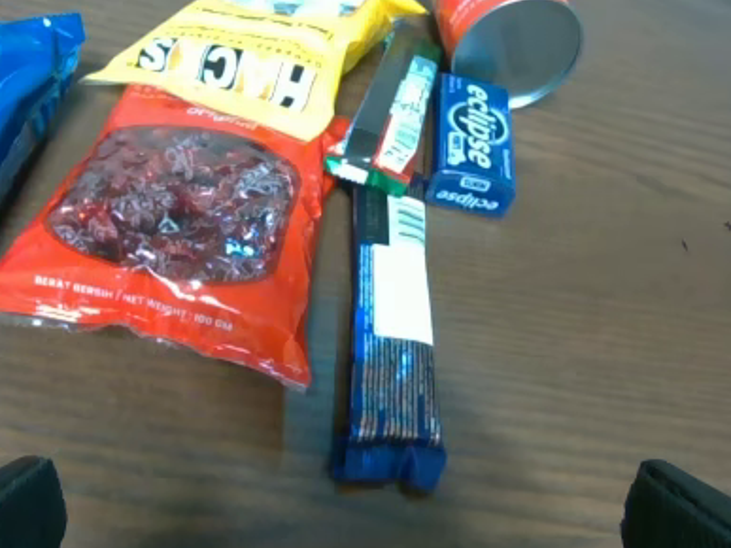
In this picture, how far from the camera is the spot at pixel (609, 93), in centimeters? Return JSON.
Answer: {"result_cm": 38.5}
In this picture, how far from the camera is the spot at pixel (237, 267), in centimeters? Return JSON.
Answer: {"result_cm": 20.5}
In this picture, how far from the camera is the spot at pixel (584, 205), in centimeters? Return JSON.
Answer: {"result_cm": 31.8}
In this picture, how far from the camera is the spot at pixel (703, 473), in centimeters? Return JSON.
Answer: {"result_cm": 24.1}
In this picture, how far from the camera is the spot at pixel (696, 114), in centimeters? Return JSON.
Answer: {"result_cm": 39.2}
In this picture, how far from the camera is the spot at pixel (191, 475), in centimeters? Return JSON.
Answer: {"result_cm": 19.6}
